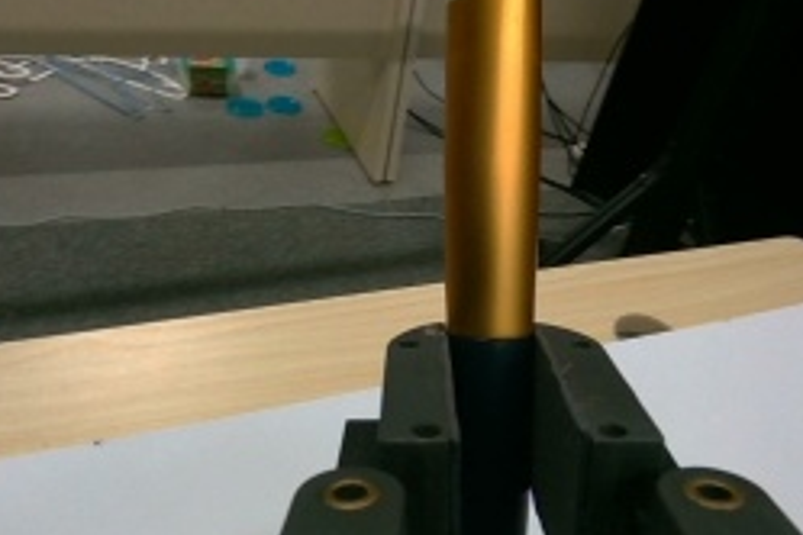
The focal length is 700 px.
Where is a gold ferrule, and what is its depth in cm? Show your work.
Pixel: (495, 11)
Opposite edges: (446, 161), (536, 161)
Size in the image = 536 − 446 = 90 px
True size ≈ 1.1 cm
Depth = focal length × true size ÷ size in the image = 700 × 1.1 ÷ 90 = 8.6 cm
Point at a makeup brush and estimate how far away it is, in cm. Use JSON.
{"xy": [504, 165], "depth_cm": 8.5}
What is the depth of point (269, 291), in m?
1.455
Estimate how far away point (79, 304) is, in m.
1.338
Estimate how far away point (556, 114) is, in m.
2.047
